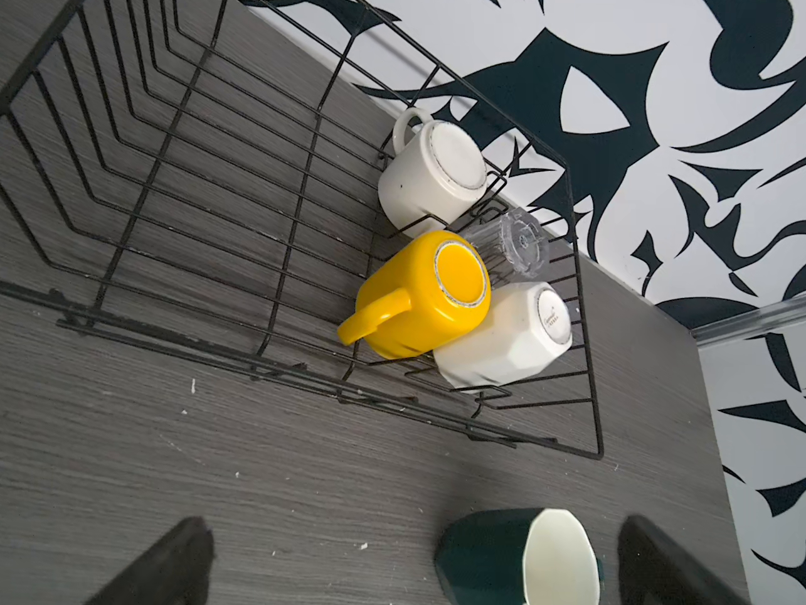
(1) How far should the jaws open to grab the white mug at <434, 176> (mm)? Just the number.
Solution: 93
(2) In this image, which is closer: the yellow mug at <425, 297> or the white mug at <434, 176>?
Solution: yellow mug
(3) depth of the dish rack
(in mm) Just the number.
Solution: 328
